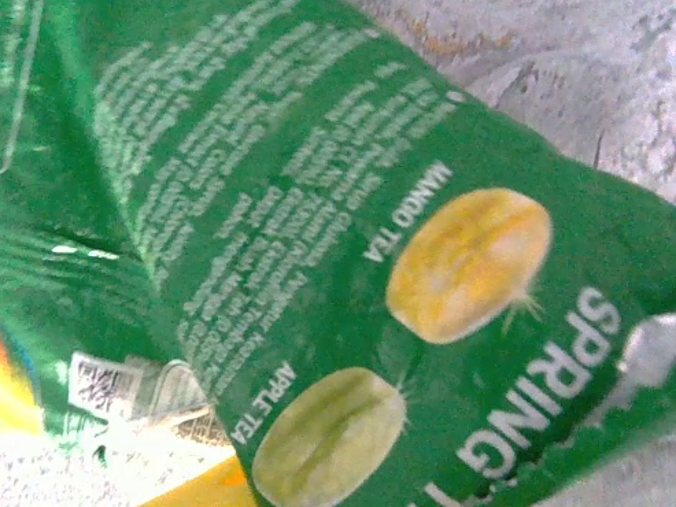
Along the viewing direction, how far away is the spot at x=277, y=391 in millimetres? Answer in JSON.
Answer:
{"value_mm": 63}
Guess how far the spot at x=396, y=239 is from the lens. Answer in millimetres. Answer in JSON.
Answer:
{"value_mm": 63}
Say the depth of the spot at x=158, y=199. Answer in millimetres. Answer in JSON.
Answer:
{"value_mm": 74}
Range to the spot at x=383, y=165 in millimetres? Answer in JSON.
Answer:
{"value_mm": 66}
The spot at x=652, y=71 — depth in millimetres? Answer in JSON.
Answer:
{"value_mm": 87}
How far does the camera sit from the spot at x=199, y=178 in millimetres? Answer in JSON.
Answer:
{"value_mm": 72}
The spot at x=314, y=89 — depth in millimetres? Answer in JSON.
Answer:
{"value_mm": 73}
